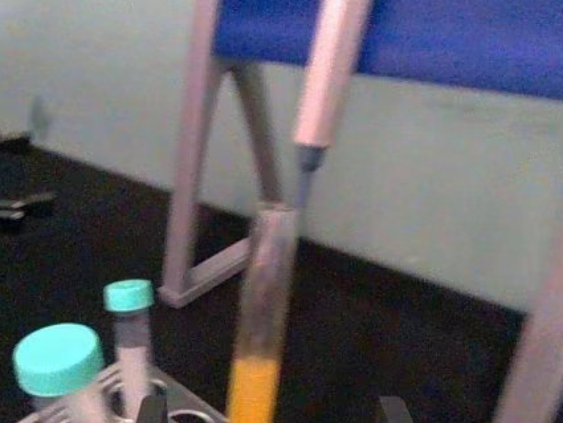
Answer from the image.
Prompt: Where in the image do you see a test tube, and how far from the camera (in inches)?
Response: (x=257, y=366), 8 inches

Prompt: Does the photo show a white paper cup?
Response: No

